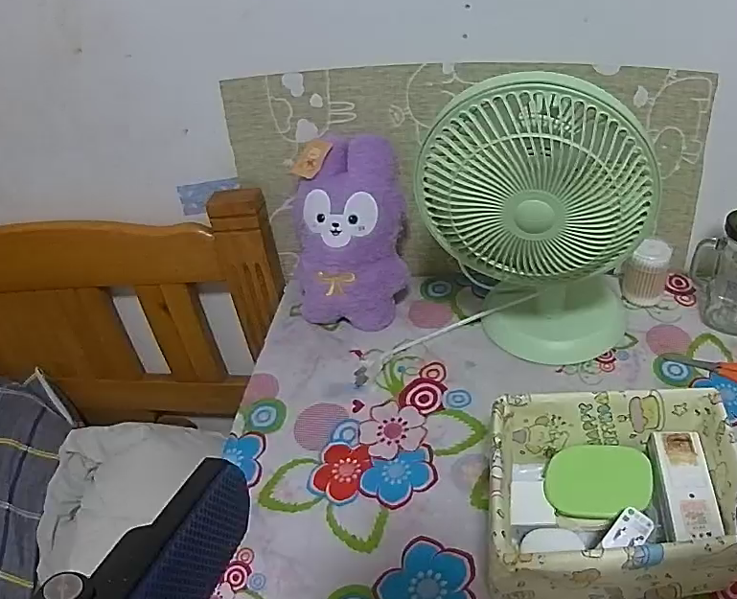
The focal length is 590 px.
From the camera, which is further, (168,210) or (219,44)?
(168,210)

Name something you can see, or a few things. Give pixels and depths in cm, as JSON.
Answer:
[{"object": "yellow patterned storage box", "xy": [612, 575], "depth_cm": 34.9}, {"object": "purple plush rabbit", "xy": [349, 230], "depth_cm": 66.0}, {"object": "green lidded case", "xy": [598, 476], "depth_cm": 44.7}, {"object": "green desk fan", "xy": [541, 211], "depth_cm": 46.7}, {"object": "tall white carton", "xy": [689, 489], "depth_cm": 40.3}]

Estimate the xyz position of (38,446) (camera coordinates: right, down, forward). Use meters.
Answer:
(-0.561, 0.236, 0.853)

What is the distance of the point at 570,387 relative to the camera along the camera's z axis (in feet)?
1.932

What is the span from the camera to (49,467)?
82.8 cm

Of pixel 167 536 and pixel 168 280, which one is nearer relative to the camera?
pixel 167 536

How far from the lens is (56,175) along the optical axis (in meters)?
0.767

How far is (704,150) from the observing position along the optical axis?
62.1 centimetres

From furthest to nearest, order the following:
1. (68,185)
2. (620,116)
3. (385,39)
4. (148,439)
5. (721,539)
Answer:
1. (68,185)
2. (148,439)
3. (385,39)
4. (620,116)
5. (721,539)

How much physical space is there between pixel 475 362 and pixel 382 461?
0.536ft

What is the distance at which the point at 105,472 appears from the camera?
65.4cm

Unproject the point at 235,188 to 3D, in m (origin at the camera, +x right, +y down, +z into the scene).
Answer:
(-0.176, -0.142, 0.747)

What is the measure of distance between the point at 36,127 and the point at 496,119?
0.655m

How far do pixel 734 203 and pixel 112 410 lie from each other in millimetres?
1064

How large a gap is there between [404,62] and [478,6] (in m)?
0.104

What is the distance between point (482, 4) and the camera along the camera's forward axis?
1.865ft

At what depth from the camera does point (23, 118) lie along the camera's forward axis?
71.4cm

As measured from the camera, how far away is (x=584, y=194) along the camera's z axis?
1.464 ft
